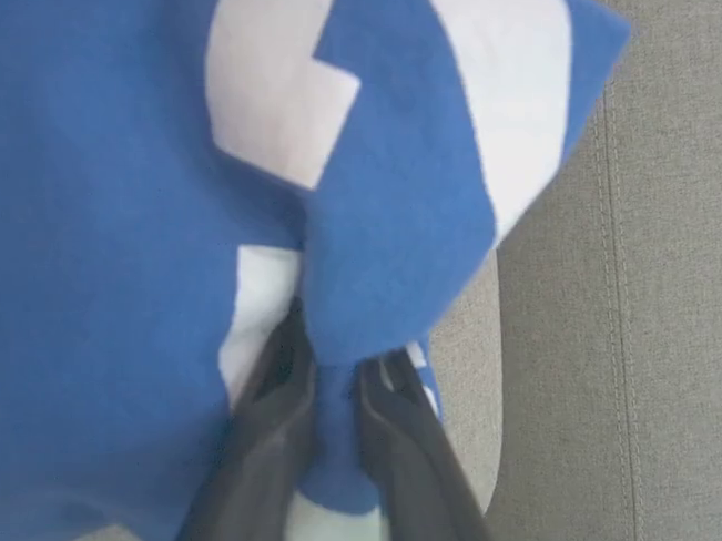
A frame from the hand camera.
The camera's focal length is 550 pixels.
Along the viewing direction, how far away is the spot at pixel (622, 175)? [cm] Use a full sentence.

The z-distance from the camera to the spot at pixel (622, 175) is 29.8 cm.

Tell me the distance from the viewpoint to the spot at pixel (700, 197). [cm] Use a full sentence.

Looking through the camera, the spot at pixel (700, 197) is about 30.8 cm away.

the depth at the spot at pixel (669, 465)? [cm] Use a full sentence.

The distance between the lens and the spot at pixel (669, 465) is 32.5 cm.

